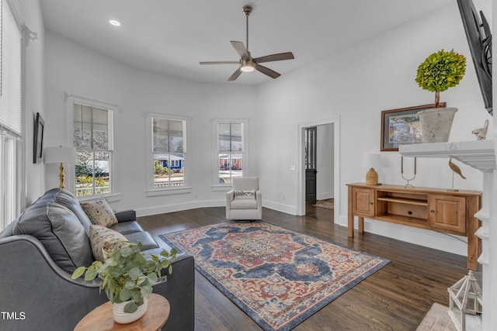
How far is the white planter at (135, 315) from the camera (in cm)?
106.2
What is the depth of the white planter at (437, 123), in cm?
101.4
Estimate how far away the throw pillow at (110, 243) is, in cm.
155.2
